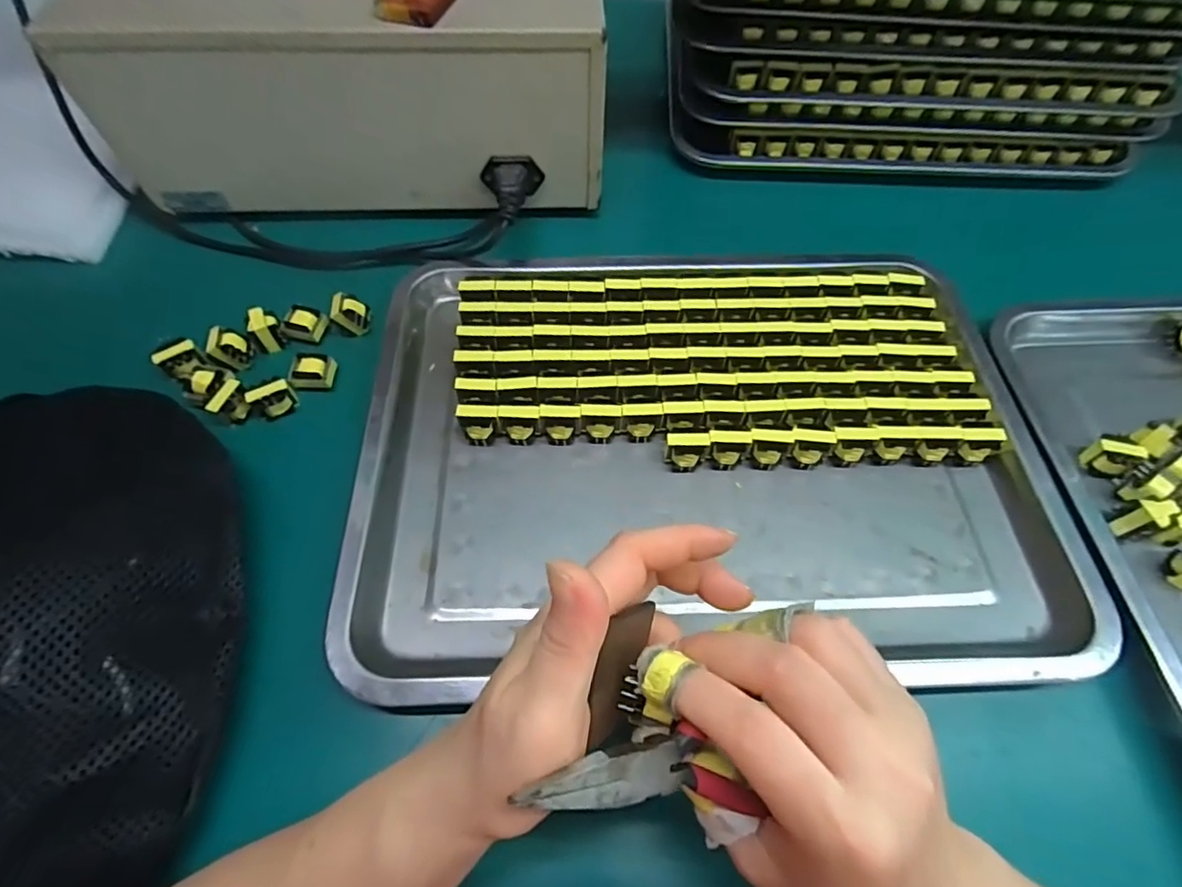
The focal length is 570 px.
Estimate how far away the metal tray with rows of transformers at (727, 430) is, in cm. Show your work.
Endpoints: (325, 640), (1118, 608)
Real span: about 48.3 cm
Span in the image = sqrt((1118 - 325)^2 + (640 - 608)^2) = 794 px
Distance = focal length * real span / span in the image = 570 * 48.3 / 794 = 34.7 cm
